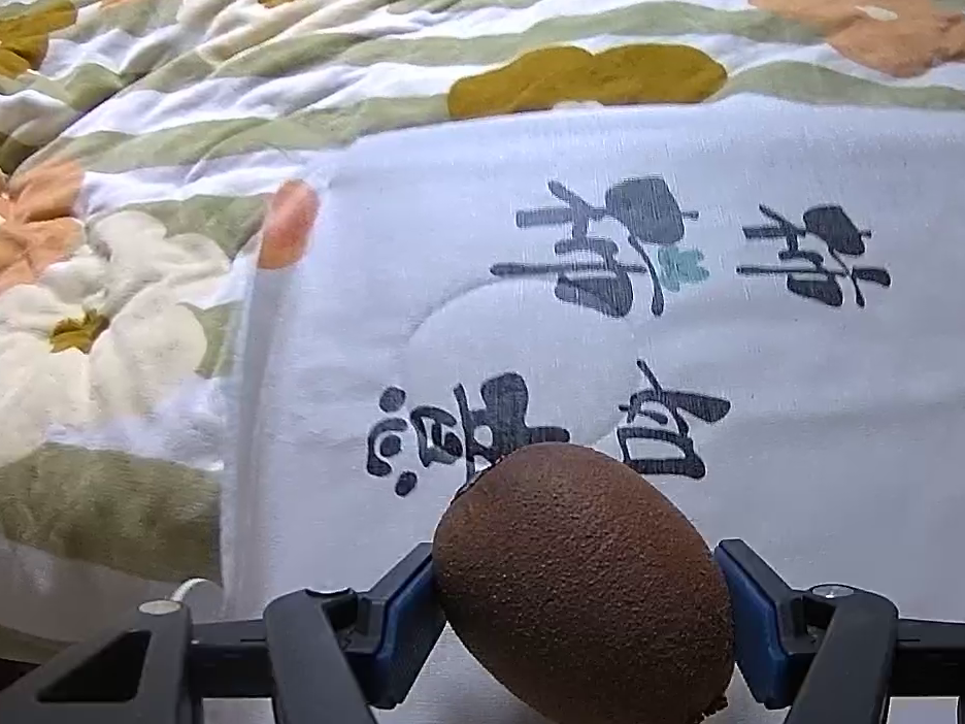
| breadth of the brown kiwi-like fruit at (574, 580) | 57 millimetres |
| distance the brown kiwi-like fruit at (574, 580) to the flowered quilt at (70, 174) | 796 millimetres |
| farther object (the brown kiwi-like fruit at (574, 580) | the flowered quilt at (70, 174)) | The flowered quilt |
